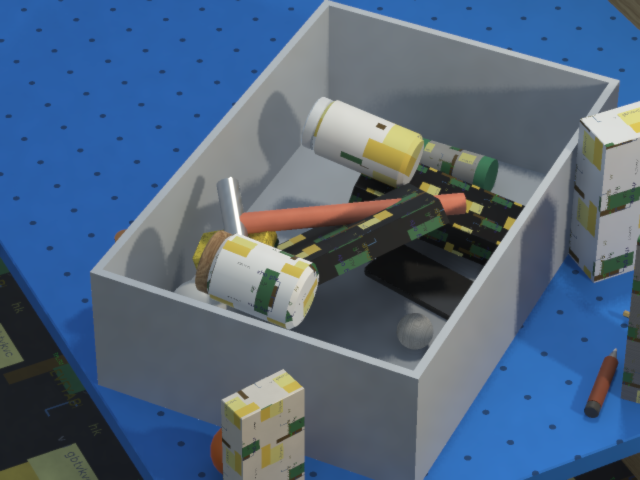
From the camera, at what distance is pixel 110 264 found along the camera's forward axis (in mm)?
2839

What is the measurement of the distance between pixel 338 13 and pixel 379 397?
0.68 meters

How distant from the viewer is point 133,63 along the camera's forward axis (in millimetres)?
3419

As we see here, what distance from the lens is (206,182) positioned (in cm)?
302.4

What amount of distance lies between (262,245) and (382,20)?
1.621 ft

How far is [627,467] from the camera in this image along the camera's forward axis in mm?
3912

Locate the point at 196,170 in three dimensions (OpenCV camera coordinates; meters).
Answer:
(-0.145, -0.082, 2.986)

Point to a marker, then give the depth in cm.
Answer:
(601, 385), 290.2 cm

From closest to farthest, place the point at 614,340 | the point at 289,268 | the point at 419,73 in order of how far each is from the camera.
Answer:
1. the point at 289,268
2. the point at 614,340
3. the point at 419,73

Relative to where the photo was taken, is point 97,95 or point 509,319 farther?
point 97,95

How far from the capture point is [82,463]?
3.92 metres

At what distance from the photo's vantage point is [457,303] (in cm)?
302.2

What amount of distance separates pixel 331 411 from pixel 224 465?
0.14m

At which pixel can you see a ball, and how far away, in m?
[415,331], 2.942 m

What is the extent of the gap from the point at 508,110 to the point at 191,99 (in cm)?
43.9

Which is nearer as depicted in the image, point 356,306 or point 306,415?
point 306,415

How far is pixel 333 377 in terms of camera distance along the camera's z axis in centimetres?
274.2

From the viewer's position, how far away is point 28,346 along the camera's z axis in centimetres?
412.5

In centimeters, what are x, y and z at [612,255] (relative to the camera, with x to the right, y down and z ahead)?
(35.2, 1.9, 305.3)
